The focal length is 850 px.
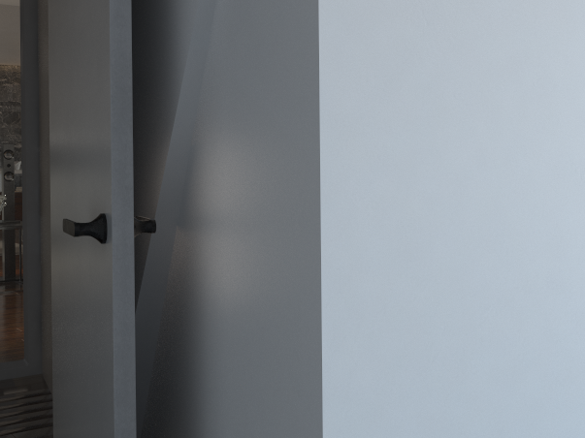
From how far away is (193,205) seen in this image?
183 cm

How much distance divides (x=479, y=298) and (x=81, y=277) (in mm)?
1059

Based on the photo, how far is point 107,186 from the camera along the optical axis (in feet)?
5.66

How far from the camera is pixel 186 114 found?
1782 mm

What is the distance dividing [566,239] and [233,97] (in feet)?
2.09

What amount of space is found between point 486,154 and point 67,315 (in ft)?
4.42

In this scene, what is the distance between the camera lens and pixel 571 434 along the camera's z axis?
139 centimetres

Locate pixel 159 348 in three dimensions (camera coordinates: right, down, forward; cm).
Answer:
(-32, 31, 216)

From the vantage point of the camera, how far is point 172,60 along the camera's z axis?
70.1 inches

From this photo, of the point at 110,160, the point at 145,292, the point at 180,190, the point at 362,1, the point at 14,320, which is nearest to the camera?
the point at 362,1

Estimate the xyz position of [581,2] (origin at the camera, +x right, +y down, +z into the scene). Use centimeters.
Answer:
(48, -36, 136)

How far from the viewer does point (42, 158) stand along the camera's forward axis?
178 inches

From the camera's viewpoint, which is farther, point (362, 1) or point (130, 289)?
point (130, 289)

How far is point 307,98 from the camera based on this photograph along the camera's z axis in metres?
1.23

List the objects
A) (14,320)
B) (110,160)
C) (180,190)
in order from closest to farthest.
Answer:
(110,160) → (180,190) → (14,320)

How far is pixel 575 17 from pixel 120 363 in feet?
3.46

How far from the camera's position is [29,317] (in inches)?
185

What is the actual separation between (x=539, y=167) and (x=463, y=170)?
149 millimetres

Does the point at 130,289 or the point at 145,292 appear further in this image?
the point at 145,292

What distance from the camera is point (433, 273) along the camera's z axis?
1271 millimetres

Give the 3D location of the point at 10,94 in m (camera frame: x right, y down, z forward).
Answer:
(-1.43, -0.64, 4.60)

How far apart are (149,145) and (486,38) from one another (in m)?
0.90
